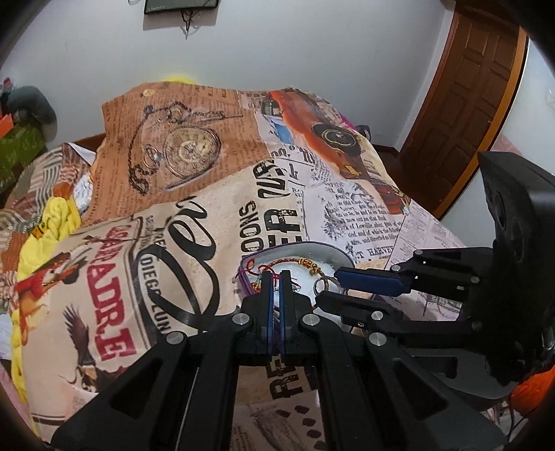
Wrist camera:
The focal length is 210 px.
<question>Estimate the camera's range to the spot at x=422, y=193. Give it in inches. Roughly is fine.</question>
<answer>about 63 in</answer>
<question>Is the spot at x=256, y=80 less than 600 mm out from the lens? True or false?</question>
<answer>false</answer>
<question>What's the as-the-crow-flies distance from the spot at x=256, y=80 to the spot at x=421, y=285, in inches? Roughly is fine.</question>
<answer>about 55 in</answer>
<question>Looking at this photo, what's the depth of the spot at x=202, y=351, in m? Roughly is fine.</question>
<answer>about 0.06 m</answer>
